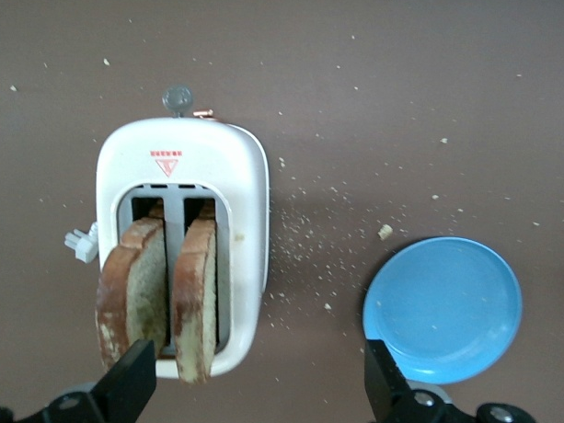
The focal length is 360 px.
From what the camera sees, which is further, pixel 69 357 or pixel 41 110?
pixel 69 357

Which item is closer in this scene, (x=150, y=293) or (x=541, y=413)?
(x=150, y=293)

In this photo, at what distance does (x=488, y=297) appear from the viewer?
457mm

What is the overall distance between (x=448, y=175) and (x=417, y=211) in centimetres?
5.9

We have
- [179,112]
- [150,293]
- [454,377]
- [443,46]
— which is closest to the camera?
[150,293]

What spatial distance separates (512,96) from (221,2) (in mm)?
359

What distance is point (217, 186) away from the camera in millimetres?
277

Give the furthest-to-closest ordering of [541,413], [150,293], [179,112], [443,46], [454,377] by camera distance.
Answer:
[541,413] → [454,377] → [443,46] → [179,112] → [150,293]

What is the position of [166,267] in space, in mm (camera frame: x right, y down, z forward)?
(-96, 46, 296)

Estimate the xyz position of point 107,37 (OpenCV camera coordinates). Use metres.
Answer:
(-0.201, -0.201, 0.408)

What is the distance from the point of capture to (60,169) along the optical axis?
1.426 ft

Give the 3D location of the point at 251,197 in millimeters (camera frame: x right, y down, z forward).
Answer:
(-24, -11, 287)

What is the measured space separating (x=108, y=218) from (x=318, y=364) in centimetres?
34.3

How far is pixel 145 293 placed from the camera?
25.4 centimetres

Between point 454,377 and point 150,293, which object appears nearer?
point 150,293

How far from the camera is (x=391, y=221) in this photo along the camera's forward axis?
1.470 ft

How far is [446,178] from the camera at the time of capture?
43.9 centimetres

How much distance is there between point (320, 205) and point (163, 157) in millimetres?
224

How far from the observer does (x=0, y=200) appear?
44.1cm

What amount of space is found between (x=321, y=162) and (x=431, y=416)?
35.9 centimetres

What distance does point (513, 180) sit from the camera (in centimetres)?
44.0

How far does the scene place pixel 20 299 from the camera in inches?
18.29

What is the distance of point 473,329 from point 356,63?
0.373m
